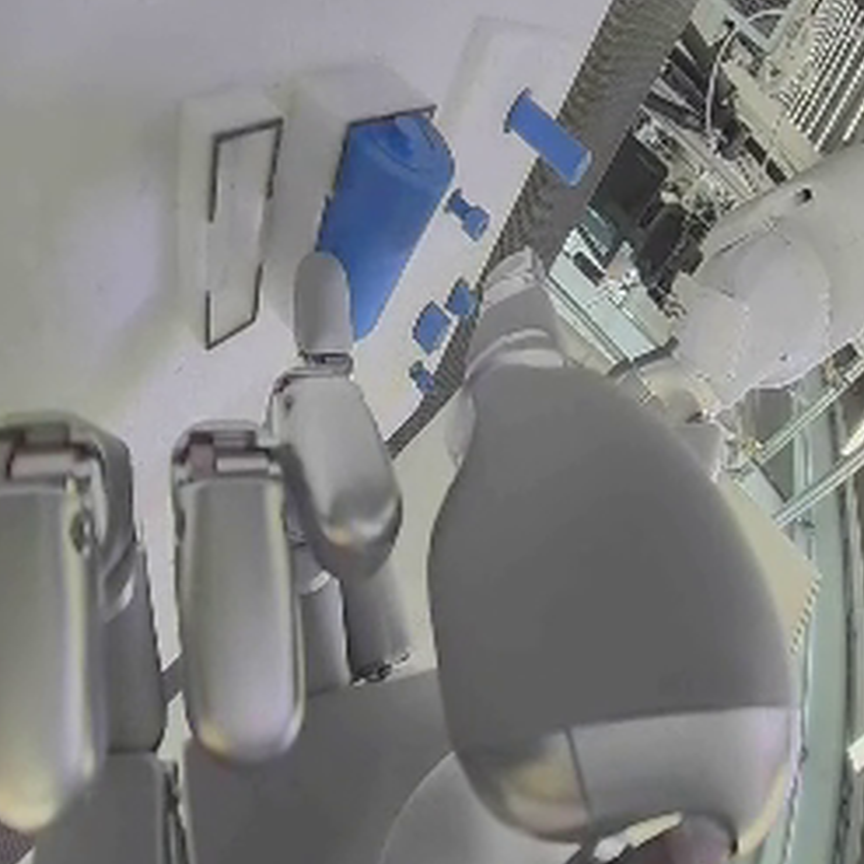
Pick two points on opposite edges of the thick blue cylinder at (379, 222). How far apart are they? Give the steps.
Actual span ~ 2.6 cm
Opposite edges: (331, 198), (419, 242)
Span in pixels = sqrt((419 - 331)**2 + (242 - 198)**2) = 98 px
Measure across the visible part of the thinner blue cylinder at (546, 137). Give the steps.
Actual span ~ 4.3 cm
Opposite edges: (513, 106), (584, 172)
Span in pixels = sqrt((584 - 513)**2 + (172 - 106)**2) = 97 px
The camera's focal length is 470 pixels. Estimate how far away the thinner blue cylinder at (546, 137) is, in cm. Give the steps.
Depth = focal length * actual span / span in pixels = 470 * 4.3 / 97 = 20.8 cm
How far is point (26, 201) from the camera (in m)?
0.067
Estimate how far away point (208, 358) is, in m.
0.146
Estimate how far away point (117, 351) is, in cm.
10.9
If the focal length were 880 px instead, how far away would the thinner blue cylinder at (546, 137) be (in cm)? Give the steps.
Depth = focal length * actual span / span in pixels = 880 * 4.3 / 97 = 39.0 cm
